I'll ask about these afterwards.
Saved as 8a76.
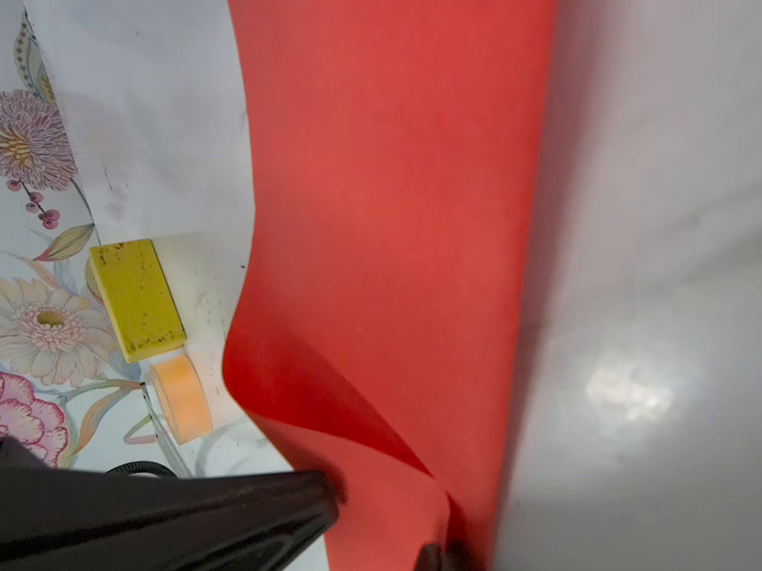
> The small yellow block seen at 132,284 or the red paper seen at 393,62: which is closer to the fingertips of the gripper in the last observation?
The red paper
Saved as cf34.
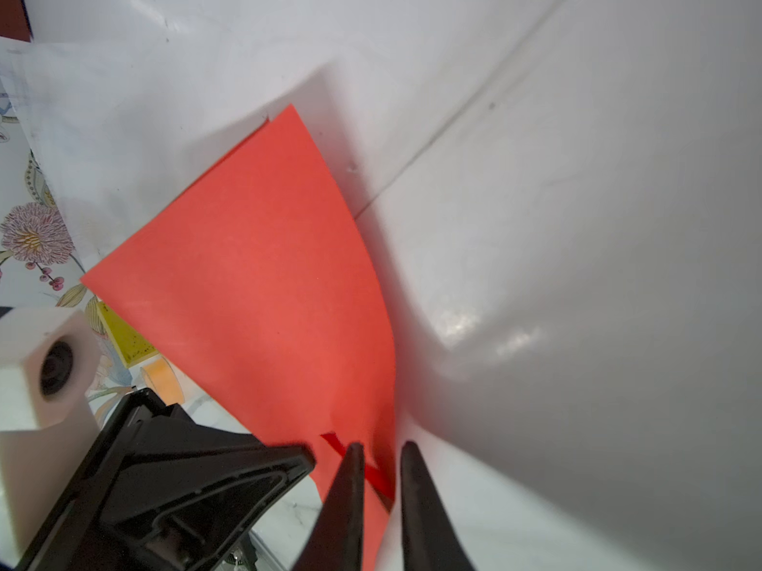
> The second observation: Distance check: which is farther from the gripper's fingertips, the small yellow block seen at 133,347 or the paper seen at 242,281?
The small yellow block
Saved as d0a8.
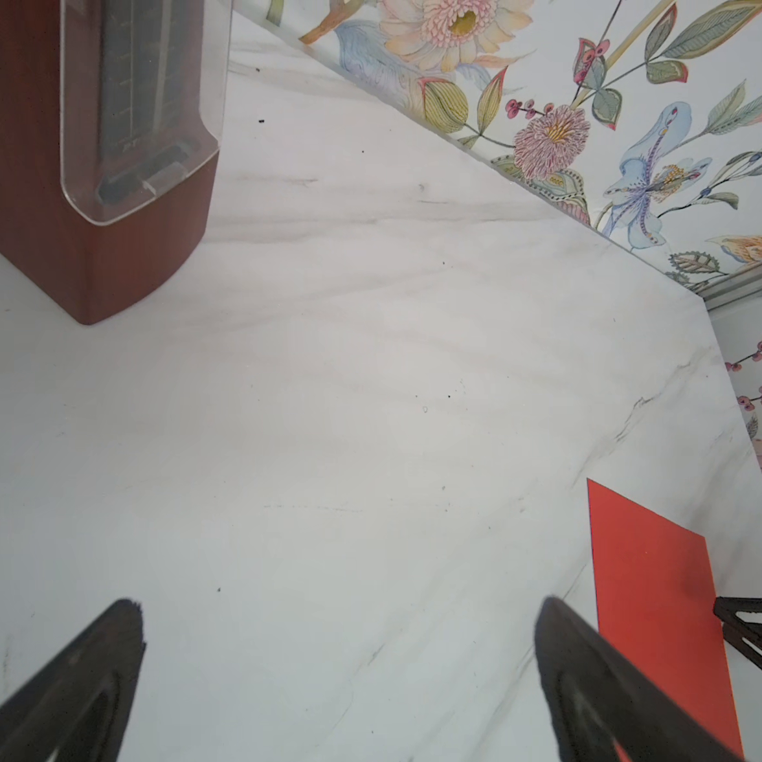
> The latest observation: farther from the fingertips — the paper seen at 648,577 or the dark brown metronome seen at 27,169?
The paper
